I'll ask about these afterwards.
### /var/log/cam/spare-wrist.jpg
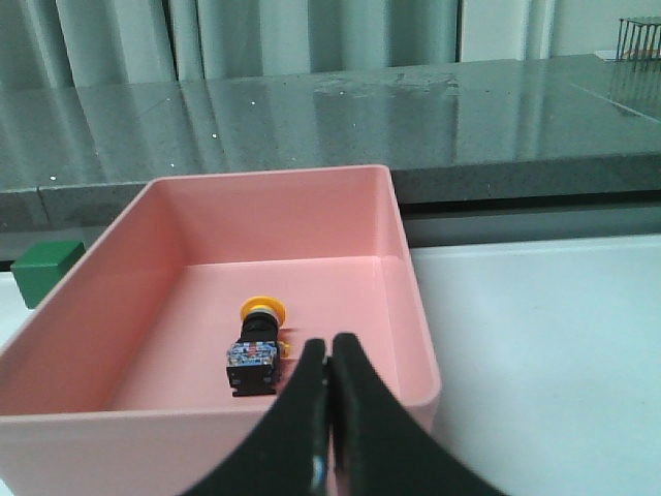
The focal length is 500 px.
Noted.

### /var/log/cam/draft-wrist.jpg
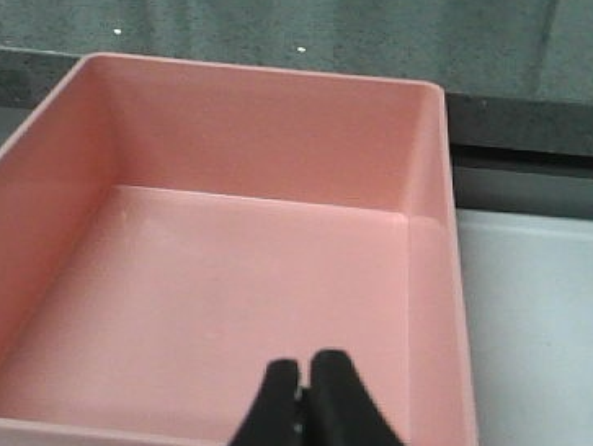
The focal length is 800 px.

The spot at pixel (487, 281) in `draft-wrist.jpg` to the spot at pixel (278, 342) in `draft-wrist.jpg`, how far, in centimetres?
The segment joining the spot at pixel (487, 281) in `draft-wrist.jpg` and the spot at pixel (278, 342) in `draft-wrist.jpg` has a length of 14.7 cm.
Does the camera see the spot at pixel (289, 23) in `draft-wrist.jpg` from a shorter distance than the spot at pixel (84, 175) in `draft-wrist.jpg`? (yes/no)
No
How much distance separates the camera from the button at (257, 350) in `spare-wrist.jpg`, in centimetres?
The image puts the button at (257, 350) in `spare-wrist.jpg` at a depth of 36.7 cm.
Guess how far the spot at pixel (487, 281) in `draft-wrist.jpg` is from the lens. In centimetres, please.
Looking through the camera, the spot at pixel (487, 281) in `draft-wrist.jpg` is about 50.6 cm away.
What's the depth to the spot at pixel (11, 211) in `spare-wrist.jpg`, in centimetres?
The image puts the spot at pixel (11, 211) in `spare-wrist.jpg` at a depth of 54.8 cm.
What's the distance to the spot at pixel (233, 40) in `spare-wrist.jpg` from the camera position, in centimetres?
The z-distance from the camera to the spot at pixel (233, 40) in `spare-wrist.jpg` is 100.4 cm.
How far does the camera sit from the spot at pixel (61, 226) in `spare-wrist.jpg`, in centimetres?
Seen from the camera, the spot at pixel (61, 226) in `spare-wrist.jpg` lies at a depth of 55.8 cm.
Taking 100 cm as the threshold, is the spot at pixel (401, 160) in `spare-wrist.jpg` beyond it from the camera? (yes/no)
No
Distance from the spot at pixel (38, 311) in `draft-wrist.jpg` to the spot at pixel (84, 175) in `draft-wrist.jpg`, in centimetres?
The straight-line distance between the spot at pixel (84, 175) in `draft-wrist.jpg` and the spot at pixel (38, 311) in `draft-wrist.jpg` is 10.0 cm.
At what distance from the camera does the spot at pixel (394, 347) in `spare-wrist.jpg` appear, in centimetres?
The spot at pixel (394, 347) in `spare-wrist.jpg` has a depth from the camera of 40.1 cm.
